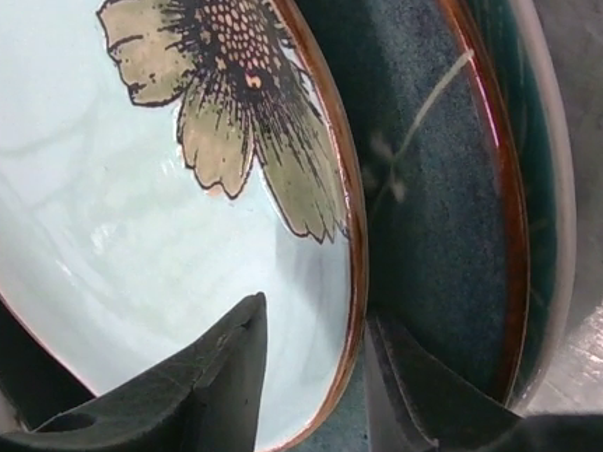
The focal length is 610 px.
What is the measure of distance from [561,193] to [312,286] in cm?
6.5

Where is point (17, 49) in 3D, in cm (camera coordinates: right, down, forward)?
(-8.4, -5.2, 18.4)

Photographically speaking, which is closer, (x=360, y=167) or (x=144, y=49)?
(x=360, y=167)

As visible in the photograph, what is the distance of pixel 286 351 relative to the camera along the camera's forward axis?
0.158 metres

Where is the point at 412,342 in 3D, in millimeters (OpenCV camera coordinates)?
(20, 21, 108)

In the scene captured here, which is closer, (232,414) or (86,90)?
(232,414)

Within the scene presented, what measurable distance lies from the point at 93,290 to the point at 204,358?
0.124 m

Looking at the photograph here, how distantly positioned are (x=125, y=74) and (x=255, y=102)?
48 mm

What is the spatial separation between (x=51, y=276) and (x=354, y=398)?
0.412 ft

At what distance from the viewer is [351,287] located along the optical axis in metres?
0.126

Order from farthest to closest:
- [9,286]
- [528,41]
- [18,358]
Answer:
[18,358], [9,286], [528,41]

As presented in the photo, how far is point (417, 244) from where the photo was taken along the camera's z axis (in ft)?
0.380

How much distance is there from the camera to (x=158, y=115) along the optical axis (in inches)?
6.53

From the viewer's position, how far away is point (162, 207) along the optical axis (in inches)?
7.10

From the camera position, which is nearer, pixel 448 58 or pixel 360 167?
pixel 448 58

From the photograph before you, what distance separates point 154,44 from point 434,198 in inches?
3.39

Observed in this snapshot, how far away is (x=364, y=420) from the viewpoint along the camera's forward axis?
144 millimetres

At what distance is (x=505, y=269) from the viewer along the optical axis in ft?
0.338

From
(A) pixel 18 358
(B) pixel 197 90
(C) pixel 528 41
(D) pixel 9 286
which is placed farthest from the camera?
(A) pixel 18 358

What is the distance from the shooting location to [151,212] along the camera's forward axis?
0.184 metres

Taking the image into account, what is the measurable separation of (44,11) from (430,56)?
12.2cm

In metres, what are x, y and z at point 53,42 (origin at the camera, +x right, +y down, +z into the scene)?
(-0.070, -0.052, 0.175)

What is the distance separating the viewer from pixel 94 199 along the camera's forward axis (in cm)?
19.6
